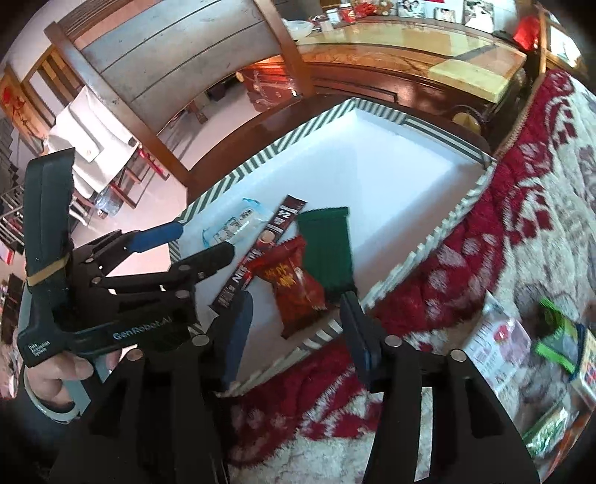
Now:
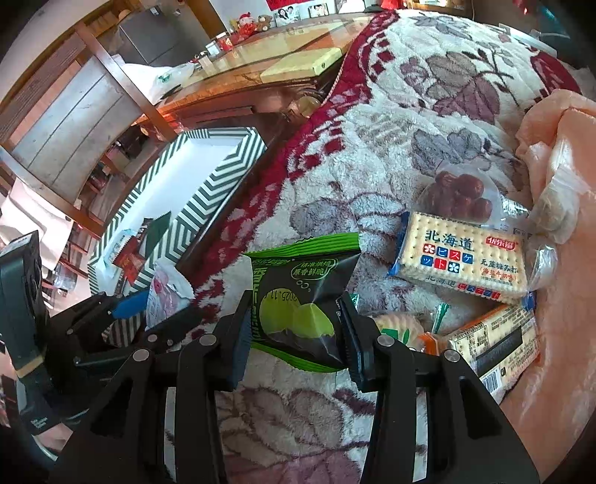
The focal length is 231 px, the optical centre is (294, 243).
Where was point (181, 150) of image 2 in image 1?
[344, 120]
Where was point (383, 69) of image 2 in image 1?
[566, 142]
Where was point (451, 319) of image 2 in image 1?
out of view
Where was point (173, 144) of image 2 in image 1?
[337, 107]
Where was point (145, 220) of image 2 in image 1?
[290, 199]
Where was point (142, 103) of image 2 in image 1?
[284, 41]
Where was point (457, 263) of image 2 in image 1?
out of view
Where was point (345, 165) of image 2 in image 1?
[555, 253]
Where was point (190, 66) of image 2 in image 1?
[308, 25]
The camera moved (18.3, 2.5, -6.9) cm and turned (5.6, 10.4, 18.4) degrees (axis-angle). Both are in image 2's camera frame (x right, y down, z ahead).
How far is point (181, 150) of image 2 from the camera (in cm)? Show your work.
Match in image 1: (344, 120)
Lens distortion: too large to triangulate
Depth ≈ 38.5 cm
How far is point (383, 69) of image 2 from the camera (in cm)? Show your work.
Match in image 1: (566, 142)
Lens distortion: too large to triangulate
Depth ≈ 28.6 cm
